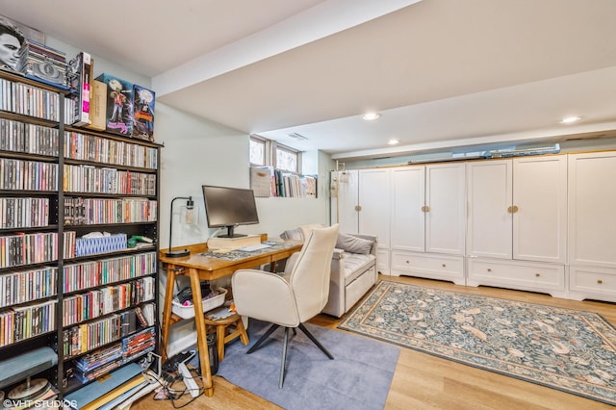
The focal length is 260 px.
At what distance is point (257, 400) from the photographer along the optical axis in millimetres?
1556

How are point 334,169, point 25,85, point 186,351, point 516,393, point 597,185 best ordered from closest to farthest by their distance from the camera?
point 25,85 < point 516,393 < point 186,351 < point 597,185 < point 334,169

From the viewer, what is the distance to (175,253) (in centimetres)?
183

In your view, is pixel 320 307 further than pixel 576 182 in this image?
No

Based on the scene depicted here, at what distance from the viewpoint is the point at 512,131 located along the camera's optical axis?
3.36m

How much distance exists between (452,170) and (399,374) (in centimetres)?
303

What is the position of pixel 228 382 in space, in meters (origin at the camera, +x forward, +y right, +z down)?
(1.72, -0.52, 1.17)

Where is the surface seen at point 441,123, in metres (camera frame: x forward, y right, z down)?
(3.05, 1.56, -0.95)

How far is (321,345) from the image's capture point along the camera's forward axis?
6.70 ft

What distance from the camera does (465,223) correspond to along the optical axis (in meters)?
3.75

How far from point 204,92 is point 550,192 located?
13.5 ft

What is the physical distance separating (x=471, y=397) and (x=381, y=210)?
296cm

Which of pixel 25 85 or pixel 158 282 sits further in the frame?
pixel 158 282

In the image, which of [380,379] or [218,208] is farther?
[218,208]

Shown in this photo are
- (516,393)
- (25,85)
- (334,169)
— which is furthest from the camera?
(334,169)

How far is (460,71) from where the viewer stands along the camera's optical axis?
4.97 feet

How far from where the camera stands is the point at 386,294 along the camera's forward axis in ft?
10.8

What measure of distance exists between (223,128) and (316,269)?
5.42 feet

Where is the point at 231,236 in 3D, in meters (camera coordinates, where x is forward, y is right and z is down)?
(2.30, -0.68, 0.28)

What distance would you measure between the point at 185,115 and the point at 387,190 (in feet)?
10.4

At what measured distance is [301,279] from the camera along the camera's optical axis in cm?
168

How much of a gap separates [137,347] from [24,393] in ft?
1.63

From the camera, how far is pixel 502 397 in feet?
5.19
